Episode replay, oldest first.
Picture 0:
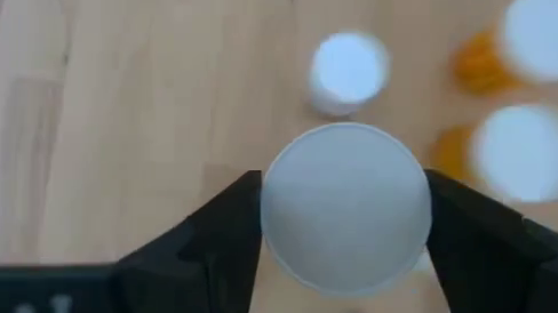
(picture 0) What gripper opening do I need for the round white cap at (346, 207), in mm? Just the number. 42
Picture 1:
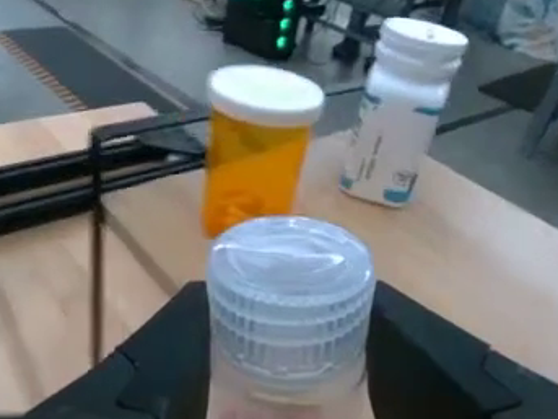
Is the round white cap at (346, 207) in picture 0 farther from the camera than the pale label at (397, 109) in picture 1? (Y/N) N.
